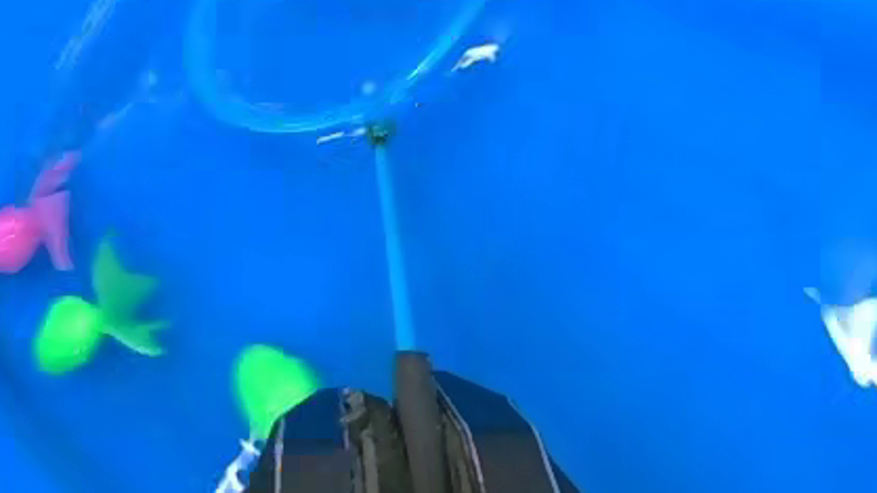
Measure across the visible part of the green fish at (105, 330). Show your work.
Physical size ≈ 2.9 cm
Endpoints: (77, 367), (148, 276)
Size in pixels = √((148 − 77)² + (367 − 276)²) = 115 px
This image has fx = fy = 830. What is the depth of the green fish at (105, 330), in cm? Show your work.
Distance from the camera = focal length × physical size / size in pixels = 830 × 2.9 / 115 = 20.9 cm
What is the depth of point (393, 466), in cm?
7.2
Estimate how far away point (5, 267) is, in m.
0.216
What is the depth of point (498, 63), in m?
0.161
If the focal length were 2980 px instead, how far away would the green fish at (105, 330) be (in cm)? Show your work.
Distance from the camera = focal length × physical size / size in pixels = 2980 × 2.9 / 115 = 75.1 cm
